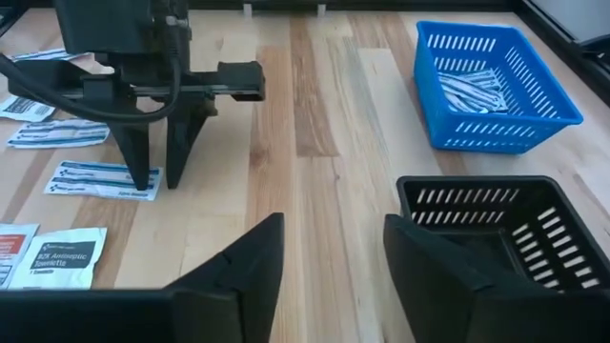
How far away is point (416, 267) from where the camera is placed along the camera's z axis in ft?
0.265

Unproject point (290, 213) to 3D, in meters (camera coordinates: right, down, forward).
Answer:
(-0.012, 0.034, 0.251)

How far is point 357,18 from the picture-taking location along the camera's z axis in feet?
1.488

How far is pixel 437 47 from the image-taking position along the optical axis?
0.354 metres

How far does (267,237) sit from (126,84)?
0.723ft

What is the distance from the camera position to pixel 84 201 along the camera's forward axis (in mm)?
252

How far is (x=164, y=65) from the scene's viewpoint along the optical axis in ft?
0.773

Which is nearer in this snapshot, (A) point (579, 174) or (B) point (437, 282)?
(B) point (437, 282)

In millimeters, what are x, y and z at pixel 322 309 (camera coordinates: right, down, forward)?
(12, 92, 208)

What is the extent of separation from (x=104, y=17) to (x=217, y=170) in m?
0.137

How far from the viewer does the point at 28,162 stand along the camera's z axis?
0.273m

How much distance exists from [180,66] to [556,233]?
0.960ft

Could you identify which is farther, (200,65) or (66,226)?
(200,65)

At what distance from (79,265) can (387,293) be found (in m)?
0.219

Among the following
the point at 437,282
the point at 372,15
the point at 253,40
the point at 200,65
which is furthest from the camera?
the point at 372,15

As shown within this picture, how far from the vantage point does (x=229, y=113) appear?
32.0 cm

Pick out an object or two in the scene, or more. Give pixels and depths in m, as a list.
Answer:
- black basket [496, 229]: 0.243 m

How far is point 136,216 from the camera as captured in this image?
245mm
